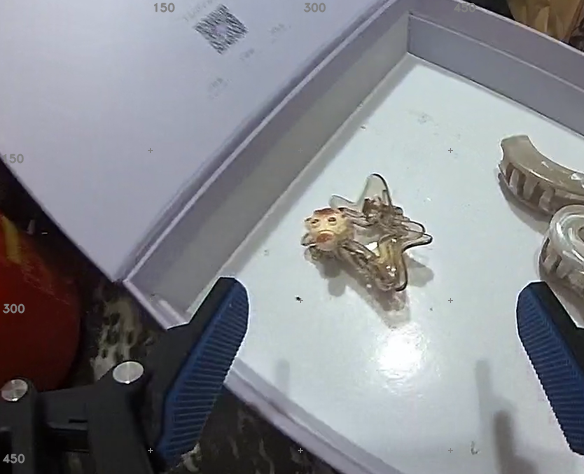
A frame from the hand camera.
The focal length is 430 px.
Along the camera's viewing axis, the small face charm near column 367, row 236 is 18.8 centimeters out.
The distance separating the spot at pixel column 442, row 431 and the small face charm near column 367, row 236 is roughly 9.6 centimeters.
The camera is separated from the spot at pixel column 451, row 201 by 21.3 centimeters.
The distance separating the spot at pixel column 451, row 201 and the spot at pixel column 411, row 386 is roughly 9.7 centimeters.
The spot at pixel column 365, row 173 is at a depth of 23.0 centimeters.
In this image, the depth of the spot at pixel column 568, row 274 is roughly 16.6 centimeters.
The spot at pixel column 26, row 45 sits 15.5 centimeters from the camera.
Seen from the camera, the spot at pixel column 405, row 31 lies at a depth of 24.0 centimeters.
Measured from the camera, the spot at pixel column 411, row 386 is 18.3 centimeters away.
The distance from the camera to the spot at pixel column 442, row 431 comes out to 17.2 centimeters.
